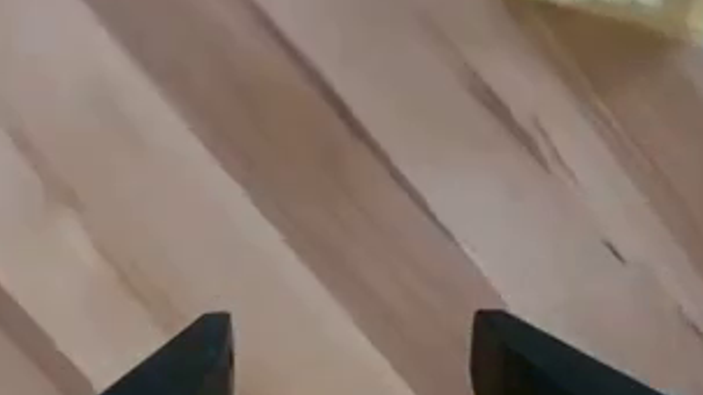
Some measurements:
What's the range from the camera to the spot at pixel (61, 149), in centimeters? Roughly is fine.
24 cm
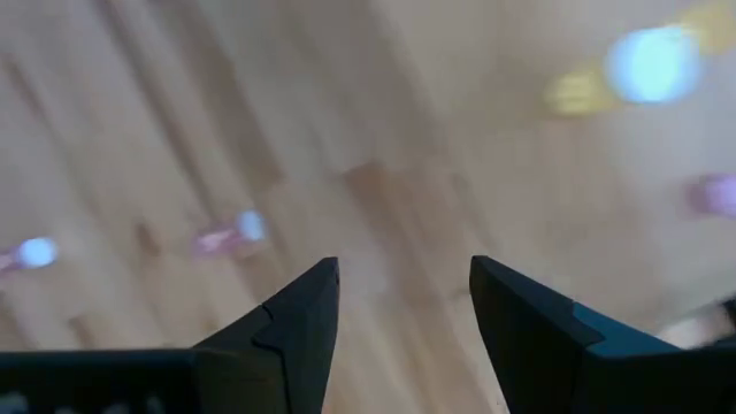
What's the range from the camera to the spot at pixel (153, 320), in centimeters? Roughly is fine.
36 cm
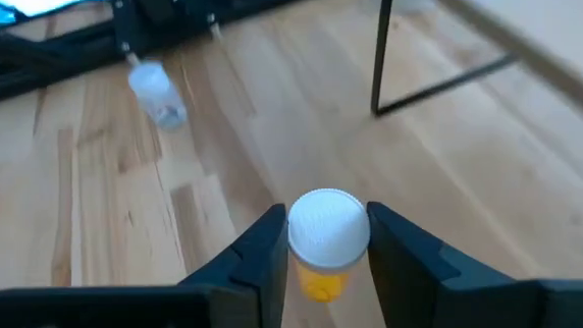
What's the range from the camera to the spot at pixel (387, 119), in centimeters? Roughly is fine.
31 cm
